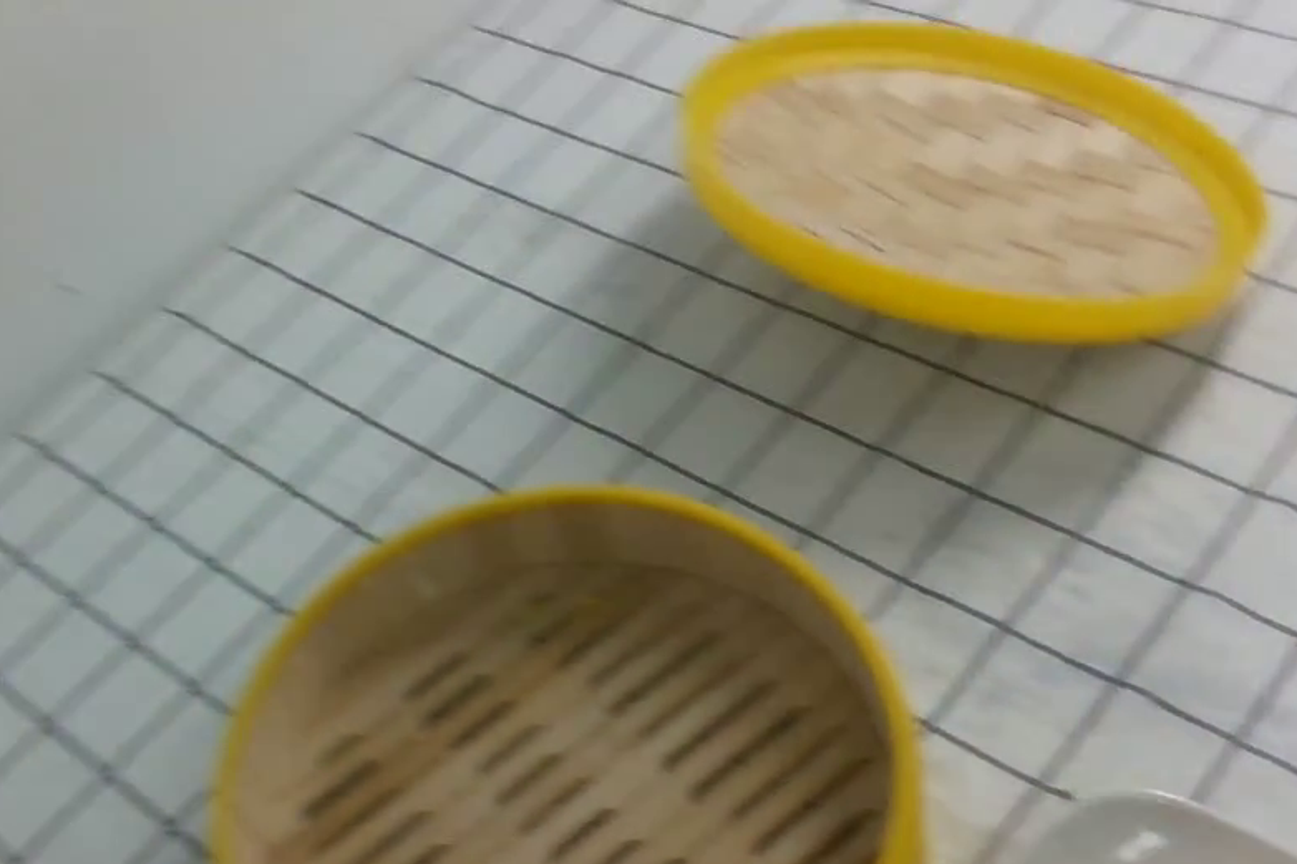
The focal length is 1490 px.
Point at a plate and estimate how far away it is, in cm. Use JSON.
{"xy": [942, 168], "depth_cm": 63.7}
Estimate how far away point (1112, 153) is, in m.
0.632
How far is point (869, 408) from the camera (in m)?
0.597
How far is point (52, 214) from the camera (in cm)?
67.8
